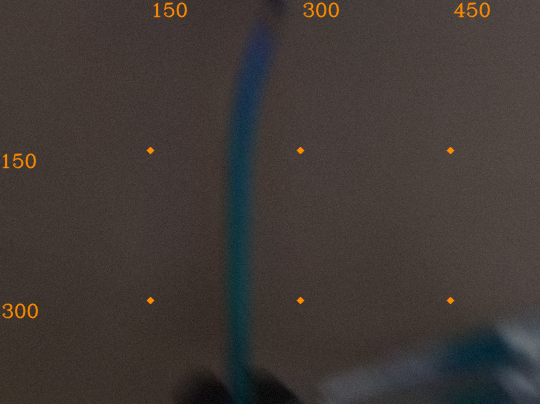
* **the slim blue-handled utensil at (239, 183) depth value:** 12.3 centimeters
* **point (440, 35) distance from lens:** 13.5 centimeters
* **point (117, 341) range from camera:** 11.6 centimeters
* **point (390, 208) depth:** 12.8 centimeters
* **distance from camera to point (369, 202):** 12.8 centimeters
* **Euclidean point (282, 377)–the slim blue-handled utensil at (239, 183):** 3.3 centimeters
